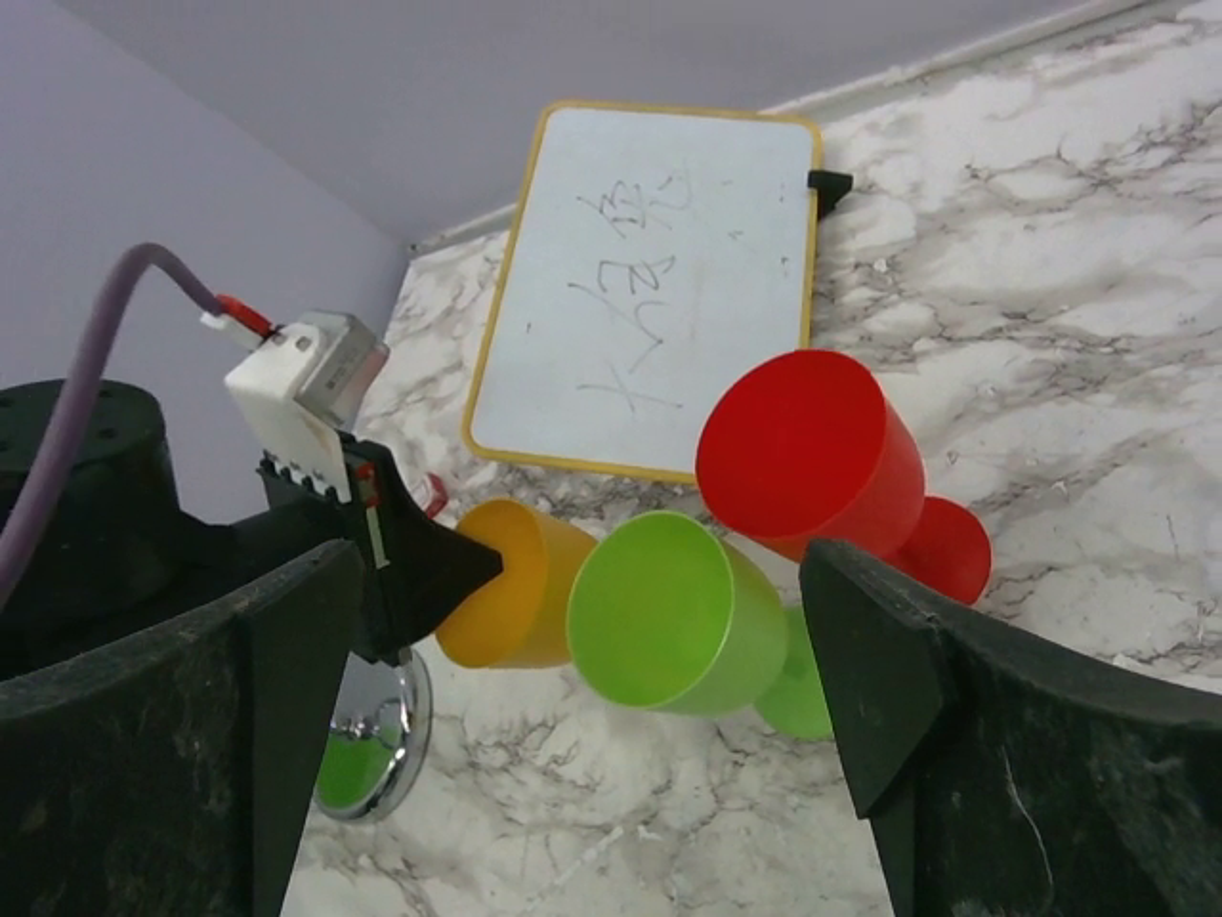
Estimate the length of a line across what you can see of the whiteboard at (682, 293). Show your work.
Real span ≈ 20.8 cm
Edge pixels: (503, 272), (808, 308)
Span in the image = √((808 - 503)² + (308 - 272)²) = 307 px
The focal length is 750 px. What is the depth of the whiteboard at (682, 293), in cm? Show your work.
Distance from the camera = focal length × real span / span in the image = 750 × 20.8 / 307 = 50.8 cm
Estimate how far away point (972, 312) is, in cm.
45.2
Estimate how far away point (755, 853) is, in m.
0.411
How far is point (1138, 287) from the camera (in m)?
0.400
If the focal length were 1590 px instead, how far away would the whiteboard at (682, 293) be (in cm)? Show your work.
Distance from the camera = focal length × real span / span in the image = 1590 × 20.8 / 307 = 107.7 cm
